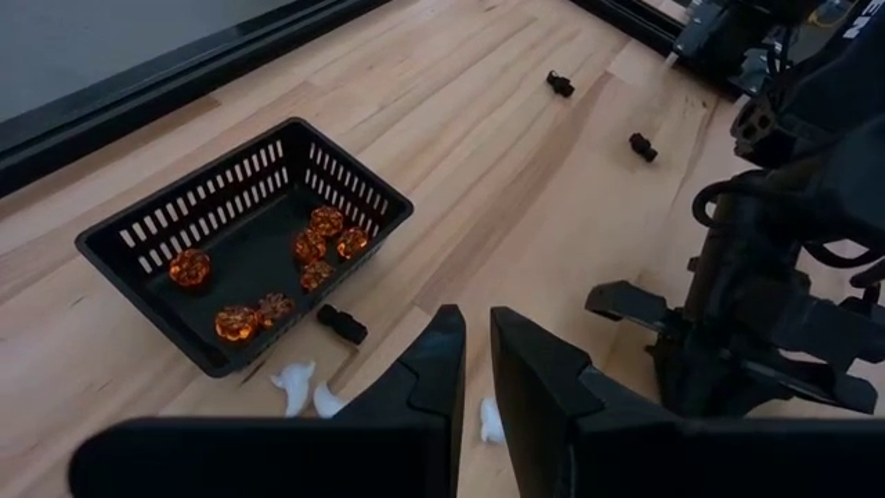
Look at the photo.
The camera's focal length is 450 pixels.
Question: How far does the hand have to reach forward to get level with the white ghost located at (293, 379), in inches?
Answer: Roughly 4.9 inches

Question: The white ghost located at (293, 379): how far above or below the gripper axis, as the wrist camera sees it, in inches?
Answer: Down by 4.1 inches

Question: To get my fingers lined up with the orange rounded decoration located at (238, 317), which way and how far do I move sideways, in inches?
Answer: Left by 5.4 inches

Question: Tell me the distance from the camera to the orange rounded decoration located at (238, 317). Report lengths in inches.
Answer: Roughly 10.7 inches

